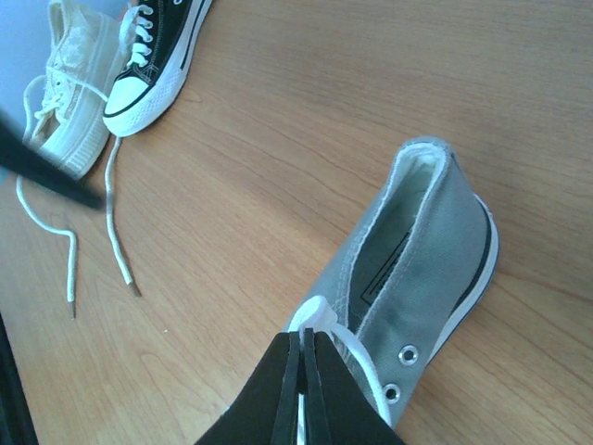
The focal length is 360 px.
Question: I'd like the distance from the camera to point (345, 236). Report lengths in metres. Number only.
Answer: 0.230

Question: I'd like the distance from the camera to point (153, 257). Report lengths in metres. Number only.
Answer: 0.315

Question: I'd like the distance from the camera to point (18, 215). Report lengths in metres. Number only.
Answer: 0.480

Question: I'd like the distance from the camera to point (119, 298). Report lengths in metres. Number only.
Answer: 0.319

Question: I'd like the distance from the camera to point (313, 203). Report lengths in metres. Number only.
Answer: 0.250

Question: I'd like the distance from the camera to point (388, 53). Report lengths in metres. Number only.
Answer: 0.262

